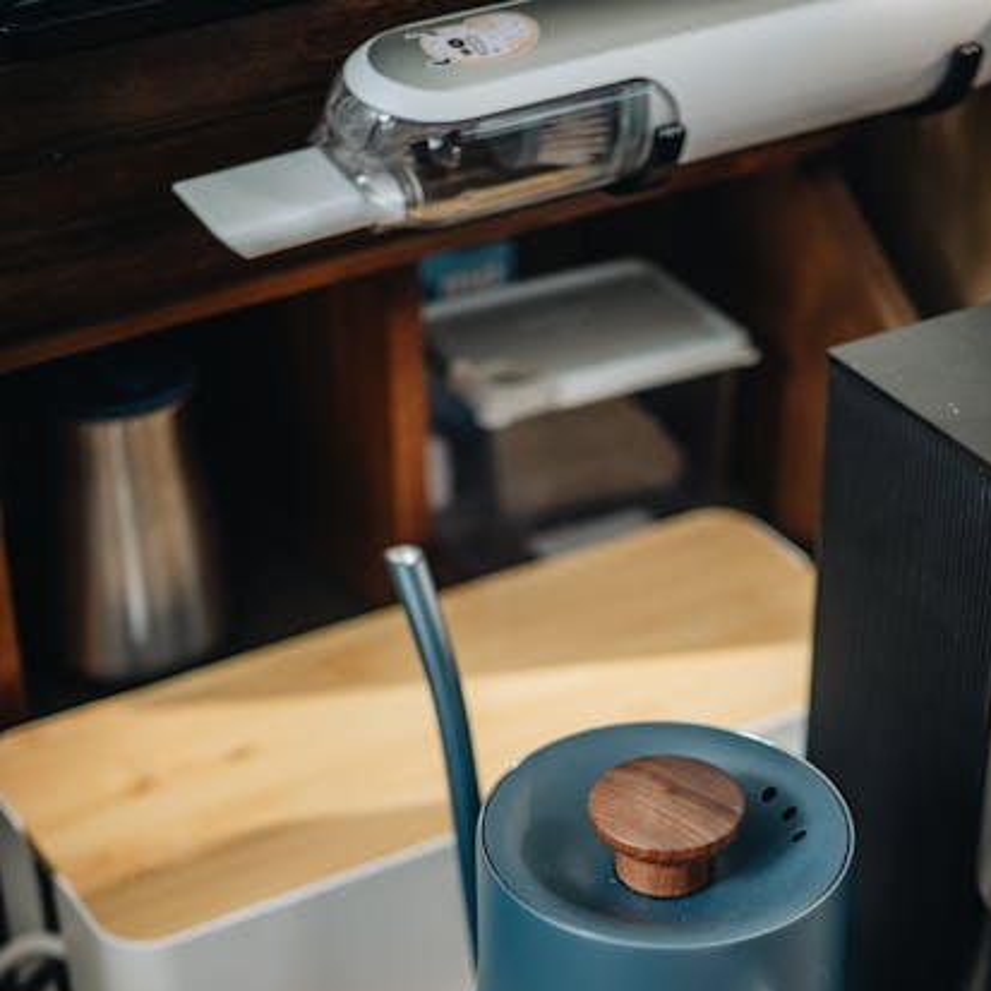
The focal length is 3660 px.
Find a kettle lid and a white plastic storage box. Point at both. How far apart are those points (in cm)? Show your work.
Kettle lid: at (745, 867), depth ≈ 104.8 cm
White plastic storage box: at (577, 409), depth ≈ 152.1 cm
Gap across the image ≈ 20.1 cm
Depth gap = 152.1 - 104.8 = 47.3 cm
Straight-line distance = sqrt(gap across the image^2 + depth gap^2) = sqrt(20.1^2 + 47.3^2) = 51.4 cm
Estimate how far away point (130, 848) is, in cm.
129.9
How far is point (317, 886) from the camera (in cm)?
127.7
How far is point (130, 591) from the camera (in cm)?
139.9
